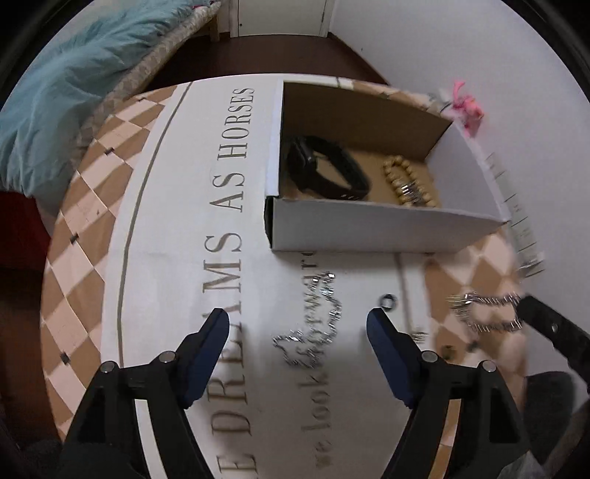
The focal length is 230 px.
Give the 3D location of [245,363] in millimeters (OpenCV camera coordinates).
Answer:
(-34, 76, 135)

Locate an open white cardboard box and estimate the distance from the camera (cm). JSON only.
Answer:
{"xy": [369, 228], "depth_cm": 13.2}

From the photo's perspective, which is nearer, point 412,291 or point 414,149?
point 412,291

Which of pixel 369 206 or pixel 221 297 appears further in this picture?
pixel 221 297

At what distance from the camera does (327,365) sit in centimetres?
14.0

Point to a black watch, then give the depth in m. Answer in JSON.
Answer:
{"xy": [325, 168], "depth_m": 0.199}

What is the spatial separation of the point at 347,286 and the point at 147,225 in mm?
172

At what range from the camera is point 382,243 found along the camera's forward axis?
155mm

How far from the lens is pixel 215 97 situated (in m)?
0.235

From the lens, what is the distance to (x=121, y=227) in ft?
0.521

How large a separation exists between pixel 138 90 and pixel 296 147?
1.779 ft

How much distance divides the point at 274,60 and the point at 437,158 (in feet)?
5.008

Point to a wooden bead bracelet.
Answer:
(409, 181)

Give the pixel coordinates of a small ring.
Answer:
[387, 302]

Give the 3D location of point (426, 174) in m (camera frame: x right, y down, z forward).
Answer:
(0.145, -0.085, 0.214)

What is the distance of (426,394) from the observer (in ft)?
0.173

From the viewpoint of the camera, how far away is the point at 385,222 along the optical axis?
0.403 ft

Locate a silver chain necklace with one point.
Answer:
[313,324]

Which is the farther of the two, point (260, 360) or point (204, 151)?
point (204, 151)

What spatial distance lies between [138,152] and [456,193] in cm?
34.1

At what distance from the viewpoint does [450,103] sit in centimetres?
56.2

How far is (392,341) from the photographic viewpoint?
0.280ft

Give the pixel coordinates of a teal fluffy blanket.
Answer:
(55, 100)
